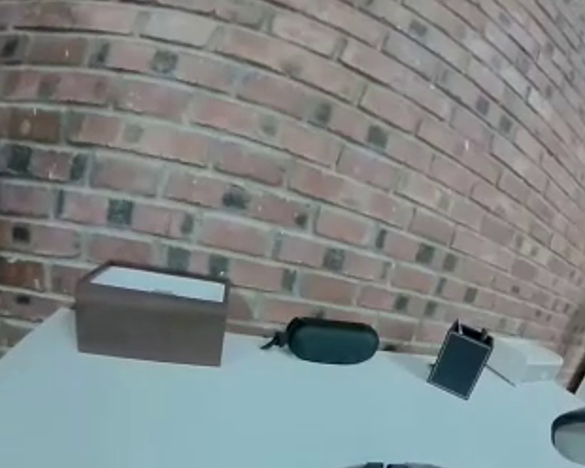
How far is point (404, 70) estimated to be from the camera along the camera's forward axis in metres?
0.50

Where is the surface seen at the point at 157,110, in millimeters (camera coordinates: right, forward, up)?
(-206, 448, 190)

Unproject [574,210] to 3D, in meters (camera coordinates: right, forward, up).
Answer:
(0.837, 0.631, 0.144)

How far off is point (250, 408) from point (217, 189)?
1.070 ft

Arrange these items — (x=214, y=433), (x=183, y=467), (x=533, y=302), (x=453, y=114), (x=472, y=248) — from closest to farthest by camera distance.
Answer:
(x=183, y=467)
(x=214, y=433)
(x=453, y=114)
(x=472, y=248)
(x=533, y=302)

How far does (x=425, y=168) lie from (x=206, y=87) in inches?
15.77

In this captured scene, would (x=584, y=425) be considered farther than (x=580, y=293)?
No

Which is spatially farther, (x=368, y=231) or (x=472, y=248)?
(x=472, y=248)

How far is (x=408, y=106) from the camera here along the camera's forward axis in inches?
20.02

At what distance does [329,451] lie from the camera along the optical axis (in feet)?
0.81

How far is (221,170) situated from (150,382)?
316 millimetres

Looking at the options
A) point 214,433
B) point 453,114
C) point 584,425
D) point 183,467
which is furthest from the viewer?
point 453,114

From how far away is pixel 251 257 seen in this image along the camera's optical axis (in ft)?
1.64

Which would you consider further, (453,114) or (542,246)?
(542,246)

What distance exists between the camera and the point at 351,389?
380mm

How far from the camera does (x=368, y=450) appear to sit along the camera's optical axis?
0.26 meters

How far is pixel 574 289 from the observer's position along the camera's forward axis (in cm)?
68.8

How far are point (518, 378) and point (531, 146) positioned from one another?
0.59 meters

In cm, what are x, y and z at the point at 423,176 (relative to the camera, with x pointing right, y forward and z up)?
(24.5, 53.3, 12.4)

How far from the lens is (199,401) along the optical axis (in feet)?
1.01

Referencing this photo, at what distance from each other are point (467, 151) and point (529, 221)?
0.946ft

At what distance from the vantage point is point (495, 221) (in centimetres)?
57.9

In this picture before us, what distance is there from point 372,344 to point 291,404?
19.3cm
